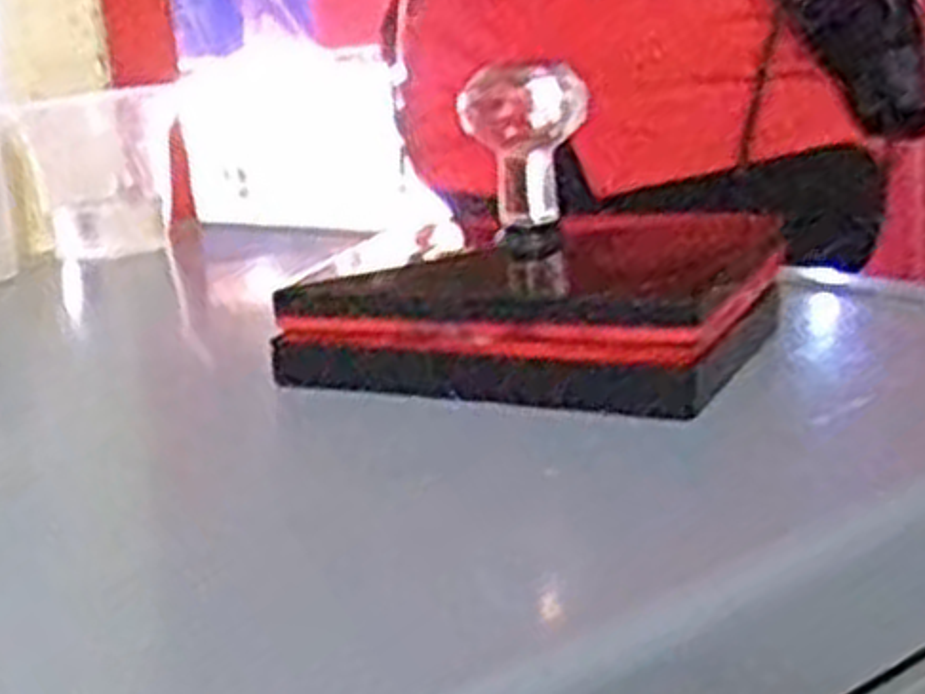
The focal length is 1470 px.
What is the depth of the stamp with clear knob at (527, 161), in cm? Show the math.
Endpoints: (548, 65), (517, 289)
Real span ~ 6.5 cm
Span in the image = sqrt((548 - 517)**2 + (289 - 65)**2) = 226 px
Distance = focal length * real span / span in the image = 1470 * 6.5 / 226 = 42.3 cm
